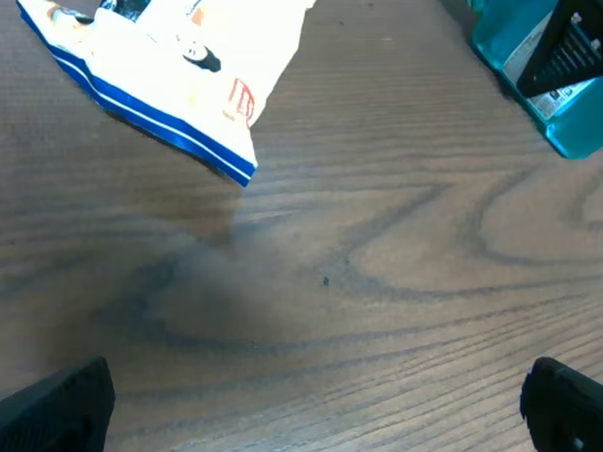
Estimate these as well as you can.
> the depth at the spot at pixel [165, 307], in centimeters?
I'd estimate 21.1cm.
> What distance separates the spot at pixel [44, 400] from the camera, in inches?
3.1in from the camera.
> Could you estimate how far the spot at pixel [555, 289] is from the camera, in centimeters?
About 27.9cm.
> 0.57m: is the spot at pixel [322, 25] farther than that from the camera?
nope
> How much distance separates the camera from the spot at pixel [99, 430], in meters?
It's about 0.098m away.
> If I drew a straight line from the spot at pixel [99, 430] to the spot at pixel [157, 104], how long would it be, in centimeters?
It comes to 14.6cm.
